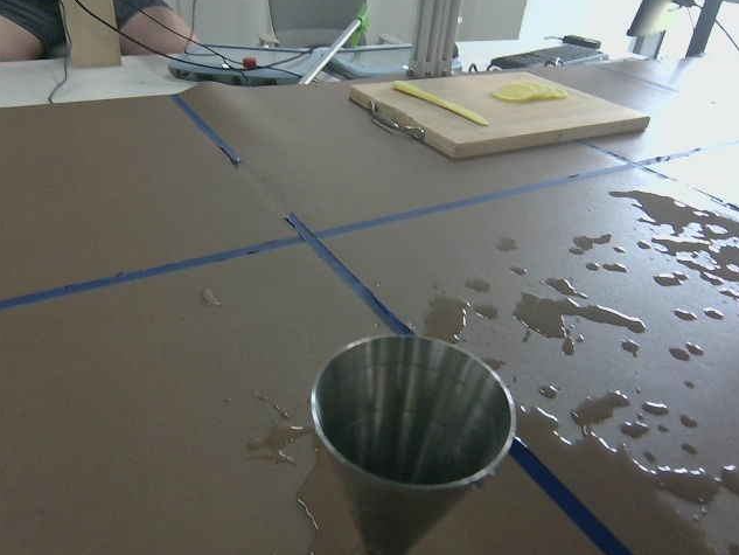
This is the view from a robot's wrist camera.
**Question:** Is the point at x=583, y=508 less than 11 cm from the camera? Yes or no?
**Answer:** No

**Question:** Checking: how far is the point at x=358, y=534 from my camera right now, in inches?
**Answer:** 8.7 in

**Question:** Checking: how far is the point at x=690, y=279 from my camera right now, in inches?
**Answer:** 16.0 in

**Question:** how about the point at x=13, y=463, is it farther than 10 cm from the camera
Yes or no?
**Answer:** Yes

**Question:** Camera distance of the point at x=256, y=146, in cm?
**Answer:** 56.1 cm

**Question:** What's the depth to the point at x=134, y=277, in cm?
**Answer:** 35.7 cm

